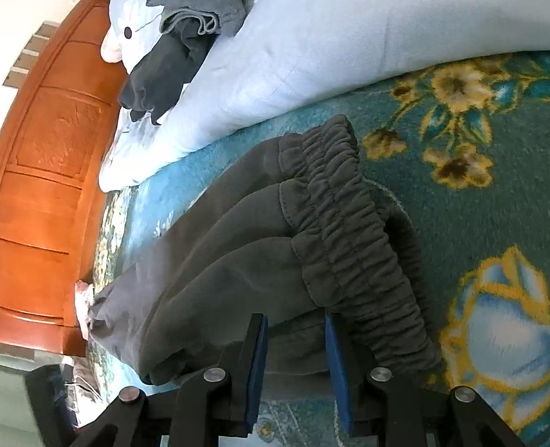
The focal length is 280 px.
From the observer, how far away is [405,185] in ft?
0.498

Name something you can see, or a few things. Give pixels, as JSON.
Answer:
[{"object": "orange wooden headboard", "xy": [34, 191]}]

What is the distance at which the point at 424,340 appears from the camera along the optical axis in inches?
4.01

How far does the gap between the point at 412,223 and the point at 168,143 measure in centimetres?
36.7

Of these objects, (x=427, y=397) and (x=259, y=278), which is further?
(x=259, y=278)

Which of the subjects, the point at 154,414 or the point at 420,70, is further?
the point at 420,70

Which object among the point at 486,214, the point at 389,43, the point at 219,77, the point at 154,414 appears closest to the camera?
the point at 154,414

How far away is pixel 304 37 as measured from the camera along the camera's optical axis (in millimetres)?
187

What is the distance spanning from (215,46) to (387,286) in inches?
17.43

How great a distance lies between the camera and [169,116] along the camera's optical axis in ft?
1.302

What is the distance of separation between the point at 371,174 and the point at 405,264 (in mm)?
67

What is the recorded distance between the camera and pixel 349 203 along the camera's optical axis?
126 millimetres

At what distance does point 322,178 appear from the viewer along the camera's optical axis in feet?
0.451

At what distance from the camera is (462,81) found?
0.131 m

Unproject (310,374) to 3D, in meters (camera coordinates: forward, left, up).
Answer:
(0.136, -0.019, -0.082)

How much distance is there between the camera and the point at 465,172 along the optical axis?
0.124m

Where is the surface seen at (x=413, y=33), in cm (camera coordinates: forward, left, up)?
(12.8, -8.2, 12.0)

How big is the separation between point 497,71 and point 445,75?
0.037 m
